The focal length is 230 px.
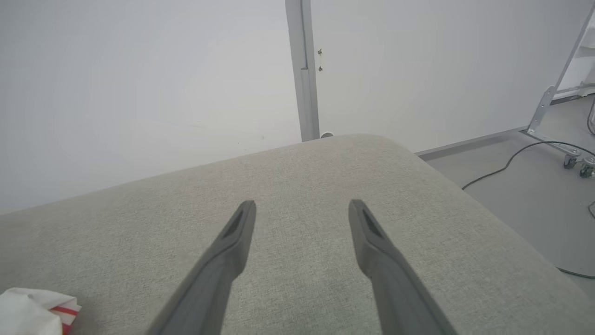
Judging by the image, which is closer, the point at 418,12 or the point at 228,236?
the point at 228,236

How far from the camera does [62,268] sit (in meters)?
0.245

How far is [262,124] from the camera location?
58.0 cm

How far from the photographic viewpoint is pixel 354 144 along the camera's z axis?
16.92 inches

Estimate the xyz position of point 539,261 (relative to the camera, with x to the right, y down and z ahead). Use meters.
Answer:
(0.234, 0.092, 0.209)

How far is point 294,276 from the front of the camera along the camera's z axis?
0.217 meters

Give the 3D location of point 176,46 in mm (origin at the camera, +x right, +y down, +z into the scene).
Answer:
(-235, -235, 442)

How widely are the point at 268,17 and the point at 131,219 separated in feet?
1.439

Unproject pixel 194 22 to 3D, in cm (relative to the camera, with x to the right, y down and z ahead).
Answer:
(-19.7, -27.5, 43.0)

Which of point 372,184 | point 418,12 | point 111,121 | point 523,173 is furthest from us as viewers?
point 523,173

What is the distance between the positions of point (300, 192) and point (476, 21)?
745 millimetres

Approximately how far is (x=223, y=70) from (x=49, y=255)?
414mm

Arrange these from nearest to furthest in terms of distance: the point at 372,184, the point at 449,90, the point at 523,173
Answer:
the point at 372,184 → the point at 449,90 → the point at 523,173

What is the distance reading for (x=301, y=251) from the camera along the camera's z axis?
0.239m

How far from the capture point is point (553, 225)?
67.2 centimetres

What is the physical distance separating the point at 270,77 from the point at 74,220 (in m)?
0.436

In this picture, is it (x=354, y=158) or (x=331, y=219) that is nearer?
(x=331, y=219)

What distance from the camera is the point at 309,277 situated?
8.48 inches

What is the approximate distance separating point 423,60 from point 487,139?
2.269 ft

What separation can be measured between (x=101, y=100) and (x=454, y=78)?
94.0 centimetres

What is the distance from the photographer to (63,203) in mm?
369

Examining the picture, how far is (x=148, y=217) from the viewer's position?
0.991 feet

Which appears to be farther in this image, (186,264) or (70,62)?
(70,62)
